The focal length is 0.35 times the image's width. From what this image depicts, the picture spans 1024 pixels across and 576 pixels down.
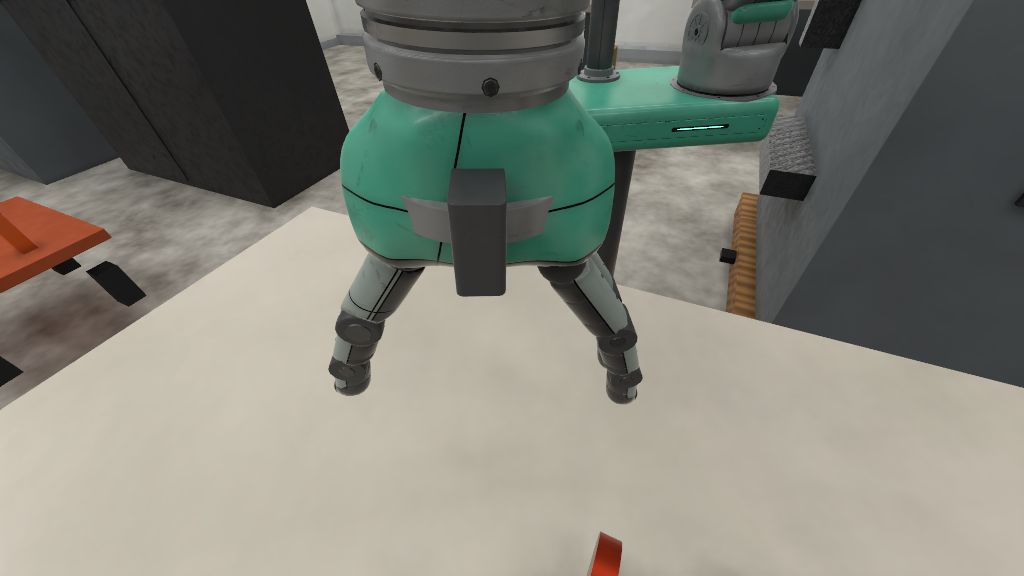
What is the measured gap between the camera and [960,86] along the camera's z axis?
0.649m

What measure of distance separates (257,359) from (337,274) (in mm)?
140

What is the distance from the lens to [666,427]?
32.9 centimetres

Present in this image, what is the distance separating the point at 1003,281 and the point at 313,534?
129.3 cm

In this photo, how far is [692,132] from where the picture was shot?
2.259 feet

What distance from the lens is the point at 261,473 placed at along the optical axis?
0.316 m

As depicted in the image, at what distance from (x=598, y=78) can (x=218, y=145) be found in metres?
2.143

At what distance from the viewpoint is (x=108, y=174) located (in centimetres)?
262.0

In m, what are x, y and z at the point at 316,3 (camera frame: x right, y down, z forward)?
(-2.601, -3.786, 5.102)

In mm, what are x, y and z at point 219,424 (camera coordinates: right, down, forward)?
(-267, 125, 350)

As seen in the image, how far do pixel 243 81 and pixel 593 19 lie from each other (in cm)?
192.2

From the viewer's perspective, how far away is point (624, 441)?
322 mm

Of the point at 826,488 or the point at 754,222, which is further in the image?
the point at 754,222

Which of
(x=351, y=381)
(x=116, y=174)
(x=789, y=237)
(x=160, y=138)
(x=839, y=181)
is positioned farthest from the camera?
(x=116, y=174)

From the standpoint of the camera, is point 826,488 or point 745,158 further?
point 745,158

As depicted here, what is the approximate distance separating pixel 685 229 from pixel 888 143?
1124 mm

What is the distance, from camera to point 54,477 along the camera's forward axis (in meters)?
0.321

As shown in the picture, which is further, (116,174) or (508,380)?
(116,174)

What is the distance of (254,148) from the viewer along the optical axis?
78.55 inches

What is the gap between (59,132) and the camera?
253.1cm

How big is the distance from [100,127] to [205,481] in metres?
3.407

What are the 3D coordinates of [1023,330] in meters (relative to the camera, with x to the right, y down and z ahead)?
(1.120, 0.093, 0.839)

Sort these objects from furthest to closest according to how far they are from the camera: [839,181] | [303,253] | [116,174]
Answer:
[116,174], [839,181], [303,253]
